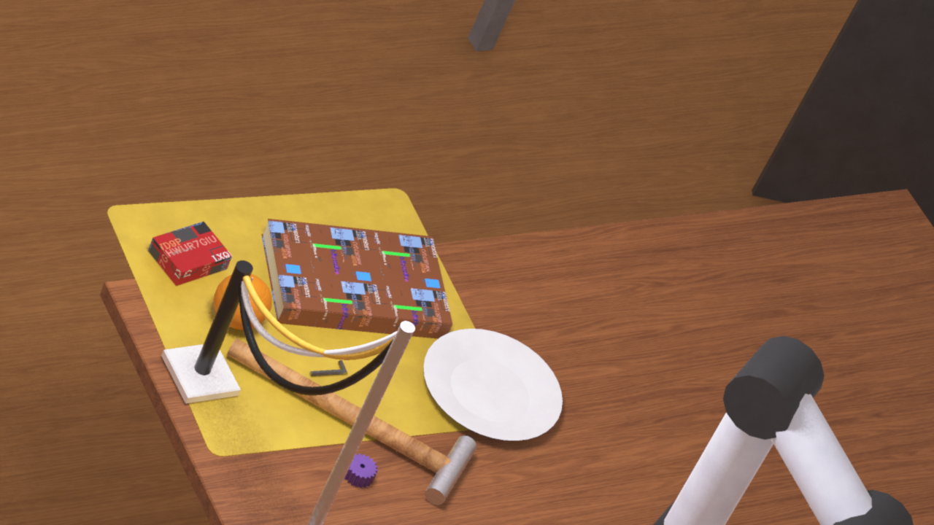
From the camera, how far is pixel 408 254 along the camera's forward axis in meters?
4.116

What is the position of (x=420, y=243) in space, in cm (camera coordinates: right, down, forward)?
(-6.2, -2.5, 413.9)

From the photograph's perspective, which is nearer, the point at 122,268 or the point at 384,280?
the point at 384,280

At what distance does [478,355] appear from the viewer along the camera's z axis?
4063 mm

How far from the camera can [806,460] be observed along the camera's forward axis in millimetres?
3544

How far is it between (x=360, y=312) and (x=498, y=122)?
1.427m

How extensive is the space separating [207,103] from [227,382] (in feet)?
4.523

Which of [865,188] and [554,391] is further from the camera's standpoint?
[865,188]

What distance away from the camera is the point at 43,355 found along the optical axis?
4655 mm

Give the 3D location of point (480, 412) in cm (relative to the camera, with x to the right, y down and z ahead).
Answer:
(1.8, 19.4, 399.4)

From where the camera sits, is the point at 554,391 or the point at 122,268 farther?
the point at 122,268

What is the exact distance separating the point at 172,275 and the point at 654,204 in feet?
5.173

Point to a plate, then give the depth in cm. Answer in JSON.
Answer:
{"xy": [492, 384], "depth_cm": 403.7}

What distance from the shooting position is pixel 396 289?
13.325 ft

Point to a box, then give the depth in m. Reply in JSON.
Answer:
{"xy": [190, 253], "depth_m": 3.985}

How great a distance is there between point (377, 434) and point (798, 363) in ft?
1.964

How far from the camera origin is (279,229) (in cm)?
406.7

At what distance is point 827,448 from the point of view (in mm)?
3546

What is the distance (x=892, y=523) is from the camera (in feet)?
11.583
